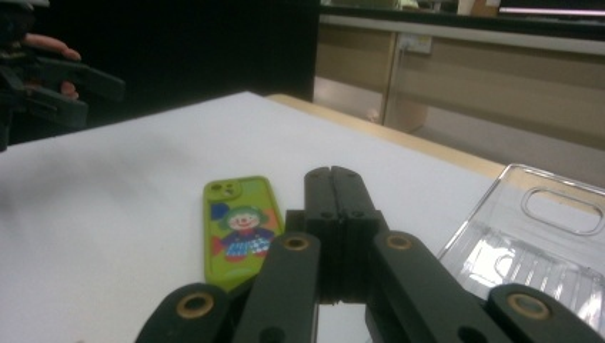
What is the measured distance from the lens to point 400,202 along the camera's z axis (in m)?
0.356

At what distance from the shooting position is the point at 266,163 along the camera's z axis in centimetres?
42.8

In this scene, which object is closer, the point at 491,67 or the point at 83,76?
the point at 83,76

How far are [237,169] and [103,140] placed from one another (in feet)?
0.769

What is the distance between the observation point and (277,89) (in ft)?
5.364

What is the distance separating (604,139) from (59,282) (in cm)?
175.8

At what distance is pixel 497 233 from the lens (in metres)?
0.306

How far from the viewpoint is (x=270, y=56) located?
155.0 cm

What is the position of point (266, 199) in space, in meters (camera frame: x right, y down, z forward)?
(-0.039, 0.030, 0.336)

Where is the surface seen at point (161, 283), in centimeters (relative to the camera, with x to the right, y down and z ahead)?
(-11.4, 9.1, 25.1)

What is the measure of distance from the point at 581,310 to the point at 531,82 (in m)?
1.437

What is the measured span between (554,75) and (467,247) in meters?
1.408

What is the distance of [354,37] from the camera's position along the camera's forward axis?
1801 mm

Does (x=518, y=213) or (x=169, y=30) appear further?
(x=169, y=30)

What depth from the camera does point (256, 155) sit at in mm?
449

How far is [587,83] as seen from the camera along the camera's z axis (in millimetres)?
1221

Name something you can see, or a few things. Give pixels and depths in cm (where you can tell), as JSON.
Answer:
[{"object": "clear tray", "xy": [542, 236]}, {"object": "case", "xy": [239, 226], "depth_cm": 29.6}]

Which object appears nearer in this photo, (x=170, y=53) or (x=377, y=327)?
(x=377, y=327)
